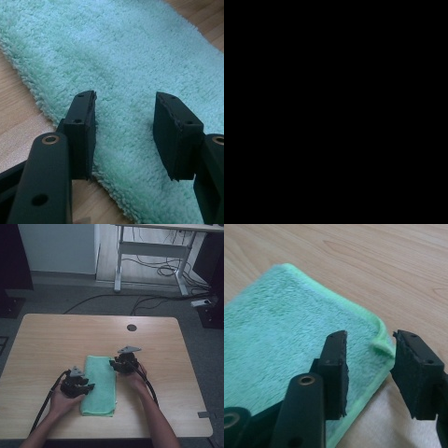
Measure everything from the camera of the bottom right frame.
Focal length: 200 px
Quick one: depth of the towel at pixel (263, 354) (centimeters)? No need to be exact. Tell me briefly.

The towel at pixel (263, 354) is at a depth of 13 centimeters.

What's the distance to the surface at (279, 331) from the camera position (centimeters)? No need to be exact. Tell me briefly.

The distance between the lens and the surface at (279, 331) is 14 centimeters.

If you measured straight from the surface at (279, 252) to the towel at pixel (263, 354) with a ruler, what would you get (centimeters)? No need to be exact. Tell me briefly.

The estimated distance from the towel at pixel (263, 354) to the surface at (279, 252) is 13 centimeters.

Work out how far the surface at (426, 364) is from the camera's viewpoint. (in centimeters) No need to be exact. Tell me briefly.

Measured from the camera, the surface at (426, 364) is 7 centimeters away.

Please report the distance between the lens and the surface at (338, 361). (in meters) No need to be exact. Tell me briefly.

The estimated depth of the surface at (338, 361) from the camera is 0.07 meters.

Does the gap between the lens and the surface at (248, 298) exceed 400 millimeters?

no

